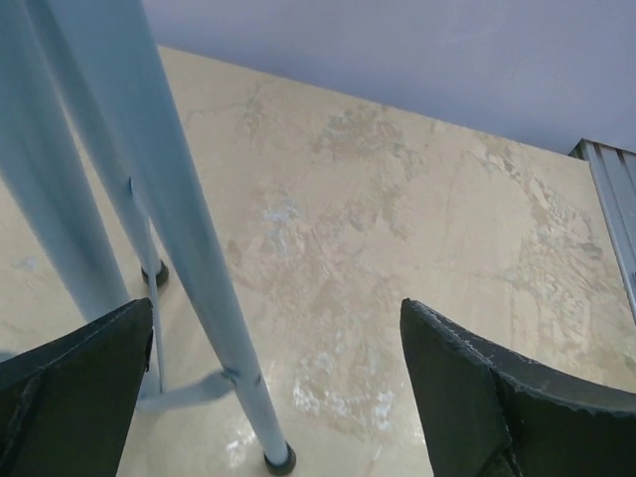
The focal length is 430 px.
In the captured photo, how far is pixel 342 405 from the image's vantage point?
12.10 inches

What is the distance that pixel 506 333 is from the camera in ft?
1.22

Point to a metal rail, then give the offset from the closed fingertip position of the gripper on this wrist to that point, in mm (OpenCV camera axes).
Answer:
(626, 228), offset (352, -37, 332)

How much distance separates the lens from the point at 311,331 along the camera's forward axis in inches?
13.31

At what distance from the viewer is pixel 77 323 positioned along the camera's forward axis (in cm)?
30.5

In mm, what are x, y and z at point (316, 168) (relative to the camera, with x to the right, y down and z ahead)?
(-2, -73, 450)

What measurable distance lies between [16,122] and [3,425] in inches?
2.40

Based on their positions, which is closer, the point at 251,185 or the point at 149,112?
the point at 149,112

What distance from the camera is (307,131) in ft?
1.59

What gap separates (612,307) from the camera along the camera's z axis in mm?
412

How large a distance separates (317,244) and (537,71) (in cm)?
34.3

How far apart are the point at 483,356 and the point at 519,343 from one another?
0.31m

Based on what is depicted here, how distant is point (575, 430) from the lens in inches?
2.32

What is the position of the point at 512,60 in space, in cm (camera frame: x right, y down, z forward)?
(22.3, -20.5, 50.0)

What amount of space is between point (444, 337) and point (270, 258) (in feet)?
0.90

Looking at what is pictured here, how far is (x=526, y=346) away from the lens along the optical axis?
368 millimetres

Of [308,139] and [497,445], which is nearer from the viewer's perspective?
[497,445]

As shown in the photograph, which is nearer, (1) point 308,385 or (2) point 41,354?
(2) point 41,354
